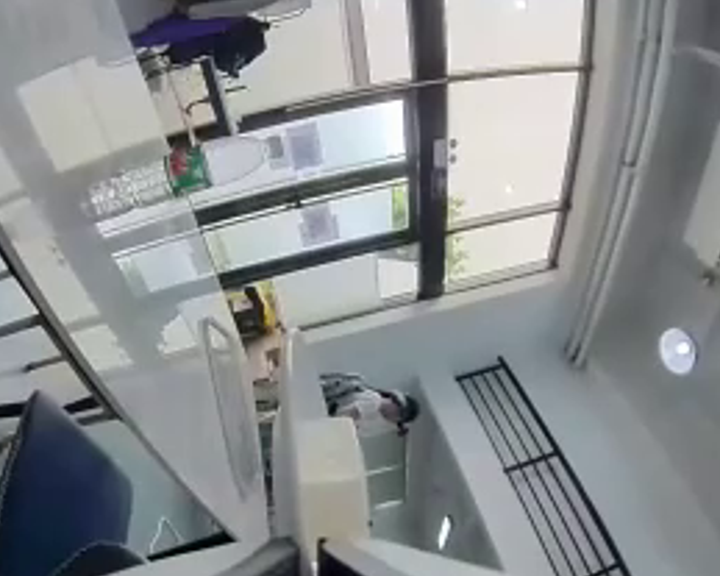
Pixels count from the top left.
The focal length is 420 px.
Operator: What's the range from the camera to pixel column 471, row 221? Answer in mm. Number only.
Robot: 5284
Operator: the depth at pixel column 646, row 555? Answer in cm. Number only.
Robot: 405.6
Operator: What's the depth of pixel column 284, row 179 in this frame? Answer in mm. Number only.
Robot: 4298
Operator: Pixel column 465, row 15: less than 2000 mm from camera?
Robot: No
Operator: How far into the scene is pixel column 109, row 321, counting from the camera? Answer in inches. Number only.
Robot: 16.9
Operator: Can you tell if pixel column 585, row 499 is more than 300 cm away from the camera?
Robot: Yes
